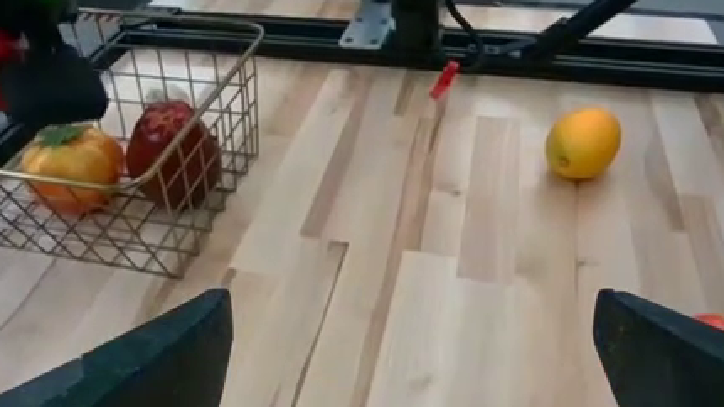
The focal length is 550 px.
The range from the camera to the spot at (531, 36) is 63.0 cm.
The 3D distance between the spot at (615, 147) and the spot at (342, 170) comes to 23.9 cm.
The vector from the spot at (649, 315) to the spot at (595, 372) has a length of 29.3 cm.
